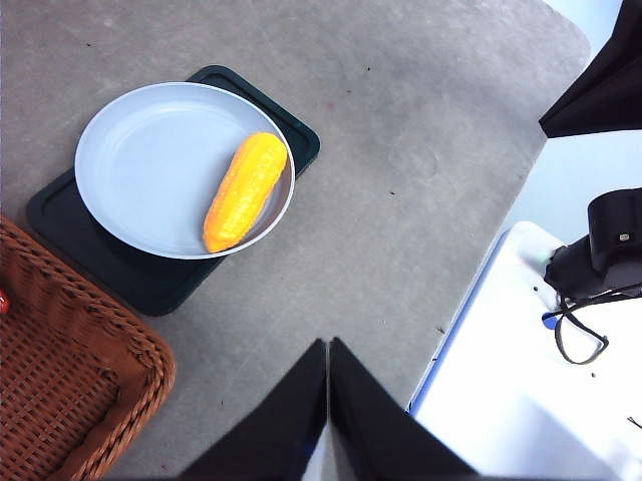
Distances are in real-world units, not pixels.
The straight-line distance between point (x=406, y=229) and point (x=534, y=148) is 25.0 centimeters.
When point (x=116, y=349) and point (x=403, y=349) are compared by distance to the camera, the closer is point (x=116, y=349).
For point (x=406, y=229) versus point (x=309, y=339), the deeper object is point (x=406, y=229).
